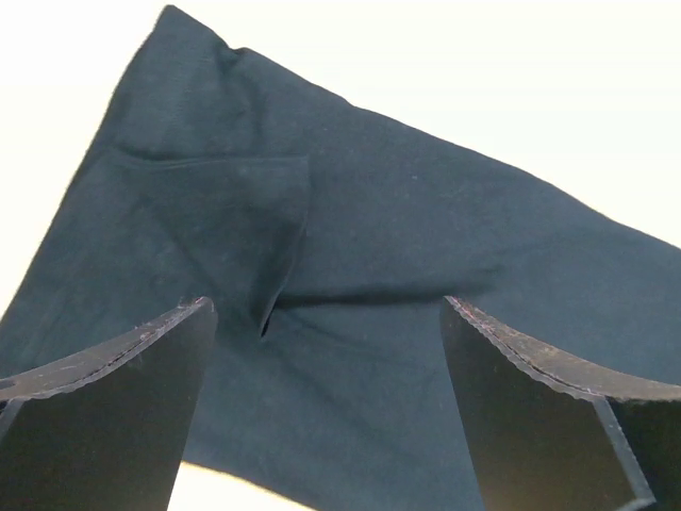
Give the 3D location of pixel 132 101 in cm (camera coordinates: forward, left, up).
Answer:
(18.8, 9.6, 7.3)

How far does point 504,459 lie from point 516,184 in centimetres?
17.8

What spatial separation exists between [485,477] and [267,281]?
5.59 inches

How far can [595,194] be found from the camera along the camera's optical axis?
0.249m

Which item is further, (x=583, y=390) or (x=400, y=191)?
(x=400, y=191)

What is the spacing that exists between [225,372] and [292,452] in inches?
2.61

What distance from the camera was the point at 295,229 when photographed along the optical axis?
0.216 m

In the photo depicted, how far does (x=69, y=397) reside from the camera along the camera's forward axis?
0.073 m

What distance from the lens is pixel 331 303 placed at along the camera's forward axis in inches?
9.02

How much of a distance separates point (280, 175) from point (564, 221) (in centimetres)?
17.0

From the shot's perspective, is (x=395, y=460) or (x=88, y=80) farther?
(x=395, y=460)

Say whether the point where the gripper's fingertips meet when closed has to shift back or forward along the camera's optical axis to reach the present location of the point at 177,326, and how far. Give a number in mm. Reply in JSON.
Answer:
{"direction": "back", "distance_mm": 30}

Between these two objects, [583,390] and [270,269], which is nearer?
[583,390]

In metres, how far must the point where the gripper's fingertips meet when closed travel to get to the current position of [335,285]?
0.078

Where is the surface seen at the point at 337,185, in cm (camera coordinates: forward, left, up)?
(21.6, 0.3, 3.9)

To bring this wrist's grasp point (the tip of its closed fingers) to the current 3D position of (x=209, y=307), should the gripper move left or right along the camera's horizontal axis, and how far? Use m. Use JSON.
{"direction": "left", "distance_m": 0.043}

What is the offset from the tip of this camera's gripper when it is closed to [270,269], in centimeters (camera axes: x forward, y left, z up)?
(6.8, 3.2, 1.2)

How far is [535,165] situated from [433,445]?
7.18 inches

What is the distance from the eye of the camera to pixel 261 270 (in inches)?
8.54

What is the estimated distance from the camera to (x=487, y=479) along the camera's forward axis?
0.108 meters

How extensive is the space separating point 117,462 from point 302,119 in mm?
165

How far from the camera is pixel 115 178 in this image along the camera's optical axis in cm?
19.4

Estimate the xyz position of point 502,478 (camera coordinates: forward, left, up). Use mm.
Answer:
(98, -38, -51)

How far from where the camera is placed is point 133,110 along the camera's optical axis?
7.45 inches

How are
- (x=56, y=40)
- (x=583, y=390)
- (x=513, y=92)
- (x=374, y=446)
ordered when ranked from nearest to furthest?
(x=583, y=390)
(x=56, y=40)
(x=513, y=92)
(x=374, y=446)

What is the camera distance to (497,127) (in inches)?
8.93

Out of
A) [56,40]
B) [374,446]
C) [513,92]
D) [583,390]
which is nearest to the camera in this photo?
[583,390]
